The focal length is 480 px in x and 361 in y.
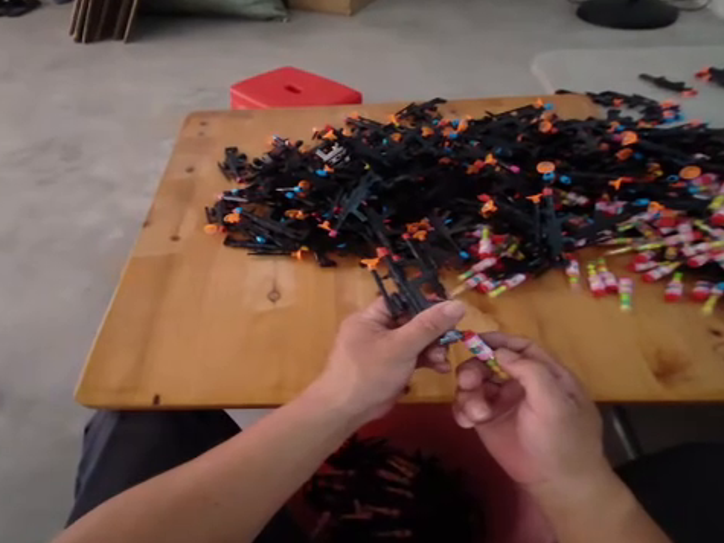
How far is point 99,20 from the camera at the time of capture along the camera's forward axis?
233.2 cm

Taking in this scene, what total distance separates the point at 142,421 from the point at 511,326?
0.393 meters

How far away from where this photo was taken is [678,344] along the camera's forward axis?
0.505 m

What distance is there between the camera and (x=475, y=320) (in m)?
0.524

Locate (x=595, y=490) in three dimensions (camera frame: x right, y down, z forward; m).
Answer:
(0.149, 0.187, 0.320)

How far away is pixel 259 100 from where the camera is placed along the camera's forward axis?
1.182 meters

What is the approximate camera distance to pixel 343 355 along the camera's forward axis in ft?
1.148

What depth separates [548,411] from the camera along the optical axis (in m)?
0.331

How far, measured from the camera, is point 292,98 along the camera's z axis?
1.189 m

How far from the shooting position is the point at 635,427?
0.822 m

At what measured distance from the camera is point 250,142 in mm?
740

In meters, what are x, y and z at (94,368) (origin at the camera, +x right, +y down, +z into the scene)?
(-0.279, 0.134, 0.477)

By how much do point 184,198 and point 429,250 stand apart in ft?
1.167

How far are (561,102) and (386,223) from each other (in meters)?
0.499

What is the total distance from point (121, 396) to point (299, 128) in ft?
1.895

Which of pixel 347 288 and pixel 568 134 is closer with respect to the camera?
pixel 347 288

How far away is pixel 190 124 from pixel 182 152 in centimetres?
11.2

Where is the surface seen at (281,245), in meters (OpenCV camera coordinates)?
(-0.100, -0.042, 0.583)

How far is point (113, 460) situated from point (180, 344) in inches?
6.06
